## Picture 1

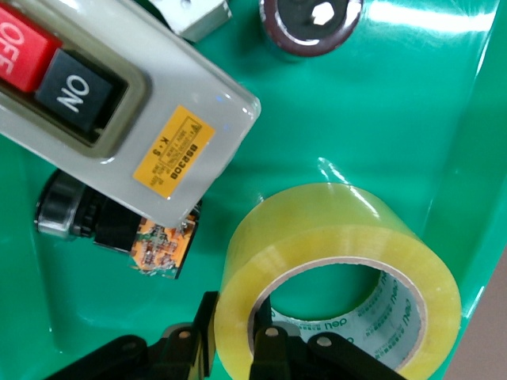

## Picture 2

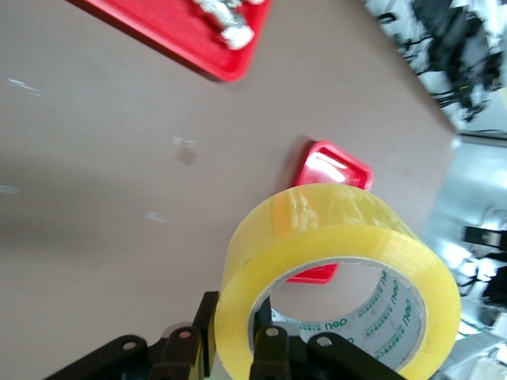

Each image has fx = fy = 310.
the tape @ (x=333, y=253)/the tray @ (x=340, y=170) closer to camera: the tape
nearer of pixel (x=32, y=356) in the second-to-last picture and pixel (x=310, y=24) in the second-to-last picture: pixel (x=310, y=24) in the second-to-last picture
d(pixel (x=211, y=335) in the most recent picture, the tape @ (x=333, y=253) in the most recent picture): 6 centimeters
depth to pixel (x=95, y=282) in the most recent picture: 49 centimeters
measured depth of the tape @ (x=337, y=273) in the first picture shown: 18 centimeters
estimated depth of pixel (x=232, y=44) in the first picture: 13 centimeters
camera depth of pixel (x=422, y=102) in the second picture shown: 96 centimeters
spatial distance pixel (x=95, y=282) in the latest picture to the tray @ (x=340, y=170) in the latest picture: 59 centimeters
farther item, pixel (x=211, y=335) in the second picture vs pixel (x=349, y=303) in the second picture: pixel (x=349, y=303) in the second picture
